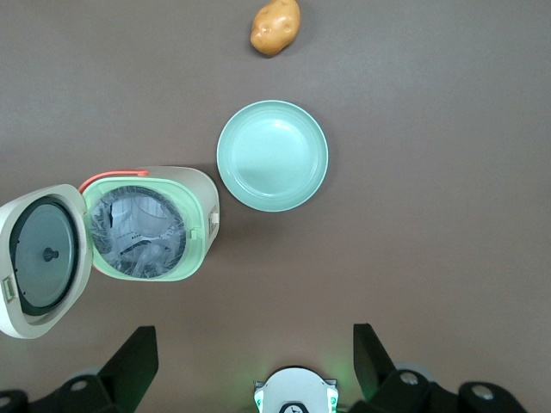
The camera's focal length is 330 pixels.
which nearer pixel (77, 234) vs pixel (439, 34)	pixel (77, 234)
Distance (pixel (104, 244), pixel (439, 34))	636mm
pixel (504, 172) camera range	610mm
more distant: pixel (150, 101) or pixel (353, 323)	pixel (353, 323)
